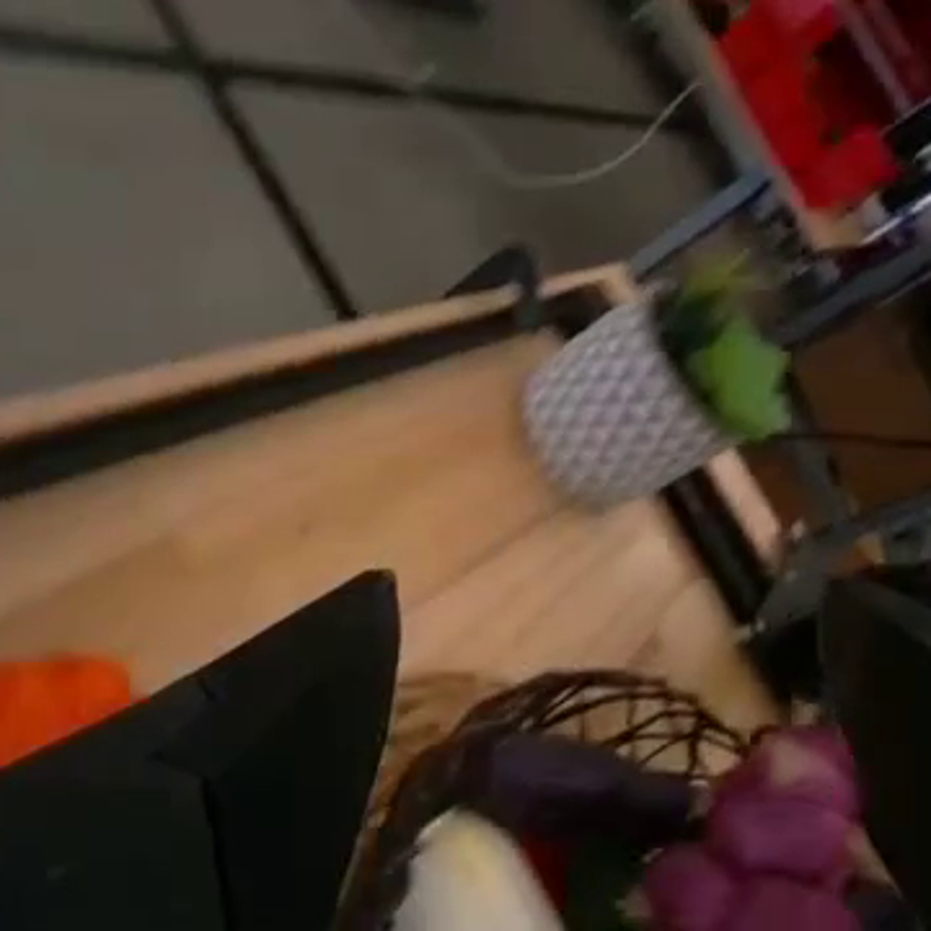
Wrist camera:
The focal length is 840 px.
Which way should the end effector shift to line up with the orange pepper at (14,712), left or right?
left
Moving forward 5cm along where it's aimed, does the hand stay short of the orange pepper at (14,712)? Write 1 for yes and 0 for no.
1
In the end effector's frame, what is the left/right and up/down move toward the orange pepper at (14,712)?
left: 17.7cm, down: 10.3cm
